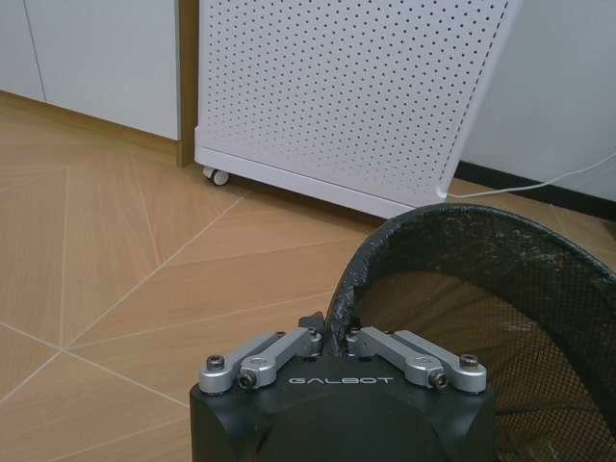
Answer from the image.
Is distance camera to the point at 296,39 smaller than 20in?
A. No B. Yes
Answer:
A
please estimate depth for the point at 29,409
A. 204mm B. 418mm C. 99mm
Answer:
B
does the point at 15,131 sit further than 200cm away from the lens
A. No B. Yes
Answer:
A
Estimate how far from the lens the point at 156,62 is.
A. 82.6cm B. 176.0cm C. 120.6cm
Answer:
A
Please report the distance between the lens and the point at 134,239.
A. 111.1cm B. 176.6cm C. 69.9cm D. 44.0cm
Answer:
C
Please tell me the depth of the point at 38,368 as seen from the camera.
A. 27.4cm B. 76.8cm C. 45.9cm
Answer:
C
